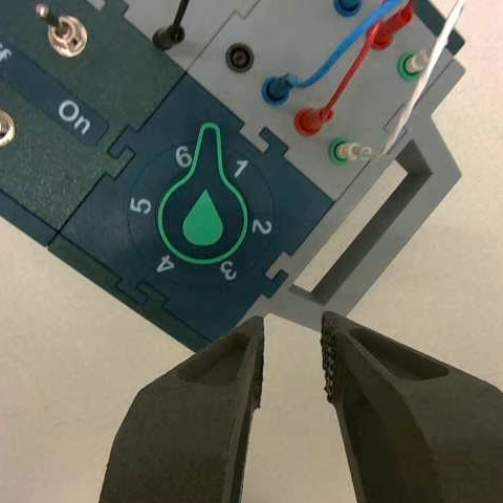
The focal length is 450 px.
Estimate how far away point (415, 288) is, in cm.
35.2
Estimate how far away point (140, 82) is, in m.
0.210
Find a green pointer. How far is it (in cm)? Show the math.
Pixel: (203, 216)
Edges: (157, 211), (234, 185)
Apparent span = √((234 − 157)² + (211 − 185)²) = 81 px
Real span ≈ 3.7 cm
Distance from the camera = focal length × real span ÷ apparent span = 450 × 3.7 ÷ 81 = 20.6 cm
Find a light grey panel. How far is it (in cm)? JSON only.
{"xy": [298, 58], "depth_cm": 22.0}
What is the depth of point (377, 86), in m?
0.230
